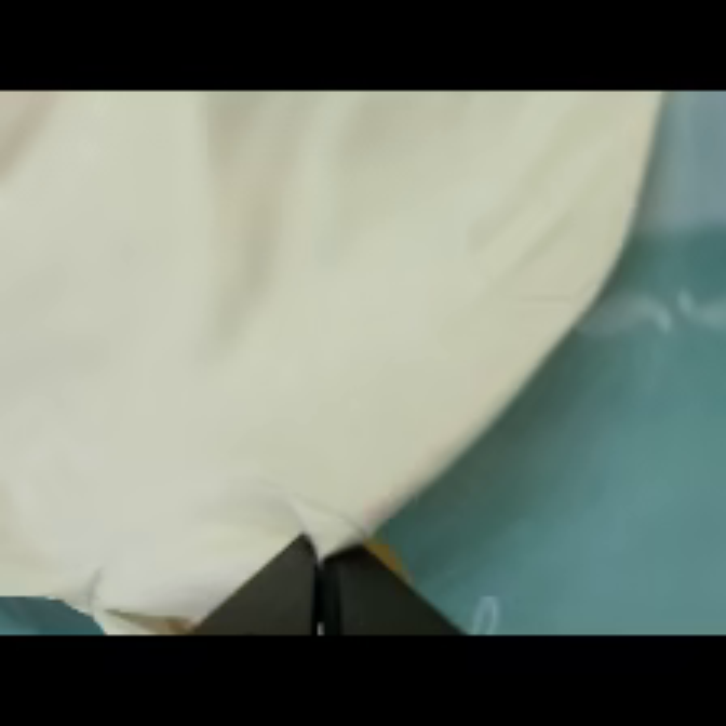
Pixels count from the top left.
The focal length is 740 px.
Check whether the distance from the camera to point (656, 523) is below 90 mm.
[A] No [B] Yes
[A] No
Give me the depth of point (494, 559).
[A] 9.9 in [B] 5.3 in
[A] 9.9 in
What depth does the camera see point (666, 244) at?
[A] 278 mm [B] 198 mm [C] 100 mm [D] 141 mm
[B] 198 mm
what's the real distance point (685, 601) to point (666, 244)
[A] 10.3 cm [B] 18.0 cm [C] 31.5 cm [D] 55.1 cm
[A] 10.3 cm
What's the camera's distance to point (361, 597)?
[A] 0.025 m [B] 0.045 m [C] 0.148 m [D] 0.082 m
[C] 0.148 m
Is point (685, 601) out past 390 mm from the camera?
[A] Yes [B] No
[B] No
